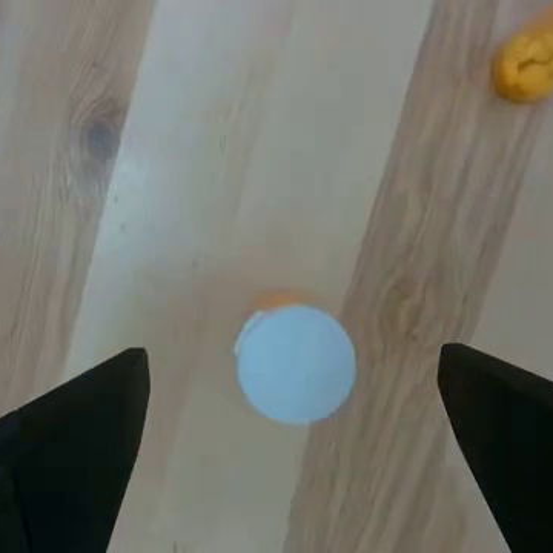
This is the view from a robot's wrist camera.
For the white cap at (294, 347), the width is 26 millimetres.
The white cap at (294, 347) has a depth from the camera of 109 millimetres.
